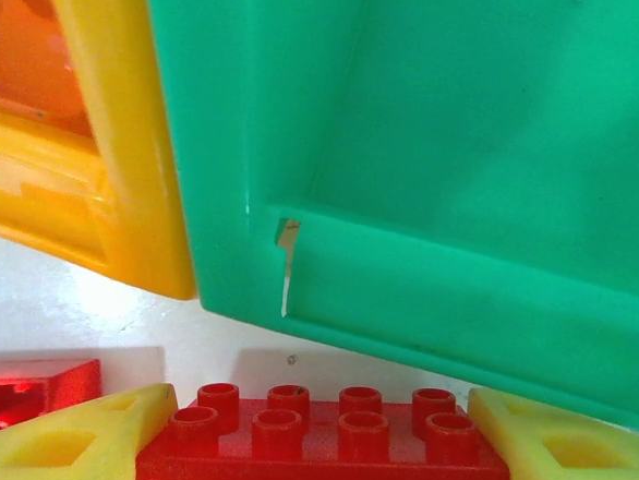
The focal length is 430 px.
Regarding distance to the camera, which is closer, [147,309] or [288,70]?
[288,70]

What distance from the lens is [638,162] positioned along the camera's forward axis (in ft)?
0.326

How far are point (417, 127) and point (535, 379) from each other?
62 millimetres

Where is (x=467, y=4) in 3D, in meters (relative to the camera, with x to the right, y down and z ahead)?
(0.036, -0.057, 0.104)

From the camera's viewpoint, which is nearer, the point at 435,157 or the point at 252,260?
the point at 252,260

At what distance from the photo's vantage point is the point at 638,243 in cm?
9.8

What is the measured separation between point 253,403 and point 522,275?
69 millimetres

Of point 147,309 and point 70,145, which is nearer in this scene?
point 70,145

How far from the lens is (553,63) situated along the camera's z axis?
4.03 inches

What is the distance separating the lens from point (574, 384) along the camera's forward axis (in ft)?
0.221

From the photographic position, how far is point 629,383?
6.5cm

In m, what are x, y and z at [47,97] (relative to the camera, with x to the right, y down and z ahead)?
(-0.063, -0.033, 0.098)

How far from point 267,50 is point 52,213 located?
0.051m

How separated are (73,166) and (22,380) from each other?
5.3cm

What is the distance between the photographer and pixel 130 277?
0.250 feet

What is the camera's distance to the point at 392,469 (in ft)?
0.217

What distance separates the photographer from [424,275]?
0.061 metres
